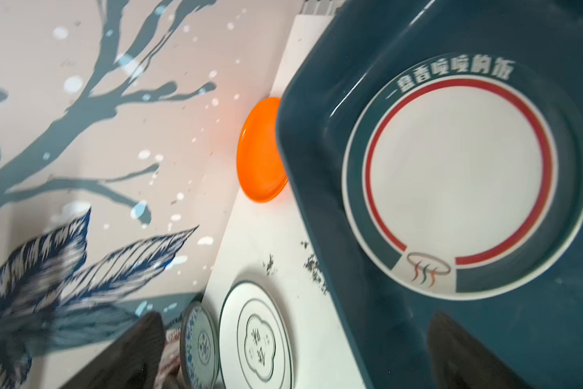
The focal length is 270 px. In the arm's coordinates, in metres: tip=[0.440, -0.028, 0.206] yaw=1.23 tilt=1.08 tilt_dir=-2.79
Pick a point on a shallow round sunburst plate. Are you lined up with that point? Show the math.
Shallow round sunburst plate: at (468, 164)
Going straight down, the gripper lands at: (457, 286)
Error right in the image ≈ 0.019 m
Error up in the image ≈ 0.080 m
Image right, in the arm's axes = (cos(yaw), sin(yaw)) = (cos(1.23), sin(1.23)) = (0.334, 0.942)
Image up, in the arm's axes = (-sin(yaw), cos(yaw)) = (-0.942, 0.334)
Move = error right × image right + error up × image up = 0.019 × (0.334, 0.942) + 0.080 × (-0.942, 0.334) = (-0.069, 0.045) m
New position = tip + move = (0.440, -0.028) + (-0.069, 0.045) = (0.371, 0.017) m
Distance to move = √((-0.069)² + 0.045²) = 0.082 m
Lined up (within 0.02 m)? 0.082 ≥ 0.02, so no
